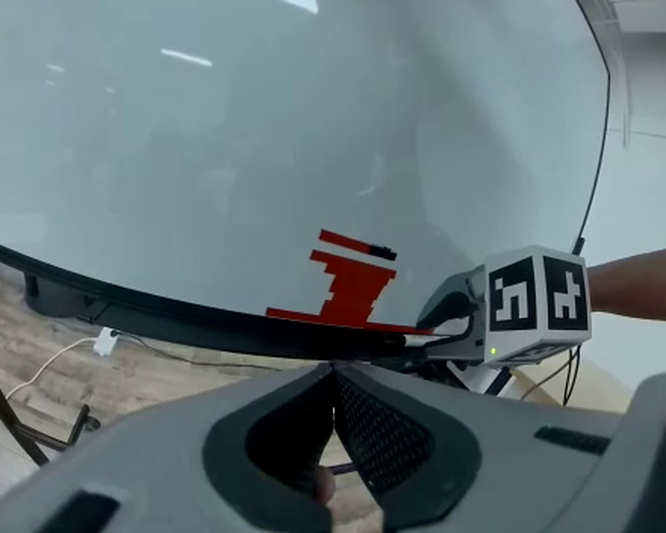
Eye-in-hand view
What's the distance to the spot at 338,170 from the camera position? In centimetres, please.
Maybe 19.7 cm.
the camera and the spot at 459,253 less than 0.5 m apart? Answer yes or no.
yes
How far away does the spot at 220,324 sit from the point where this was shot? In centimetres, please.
Estimated at 21.6 cm.
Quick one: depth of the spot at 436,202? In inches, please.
Around 9.7 in.
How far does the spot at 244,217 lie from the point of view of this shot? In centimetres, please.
18.8 cm.
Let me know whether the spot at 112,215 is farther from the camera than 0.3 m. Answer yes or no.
no
